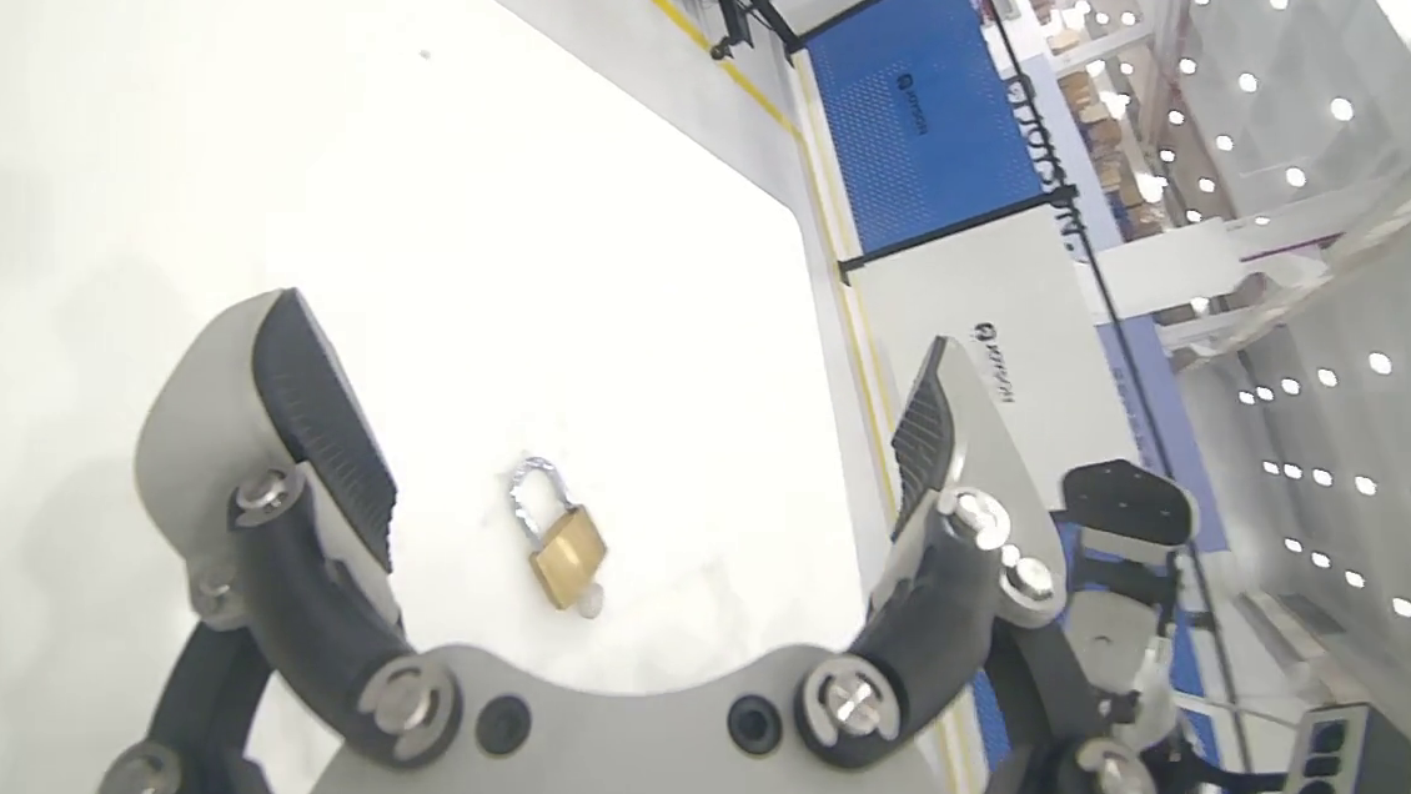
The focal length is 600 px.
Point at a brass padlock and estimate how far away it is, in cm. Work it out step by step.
Pixel: (568, 552)
Edge pixels: (534, 550), (592, 521)
Span in the image = √((592 − 534)² + (550 − 521)²) = 65 px
Actual span ≈ 3.6 cm
Depth = focal length × actual span / span in the image = 600 × 3.6 / 65 = 33.2 cm
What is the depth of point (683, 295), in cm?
50.3
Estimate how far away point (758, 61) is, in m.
3.23
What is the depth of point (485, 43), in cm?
38.4
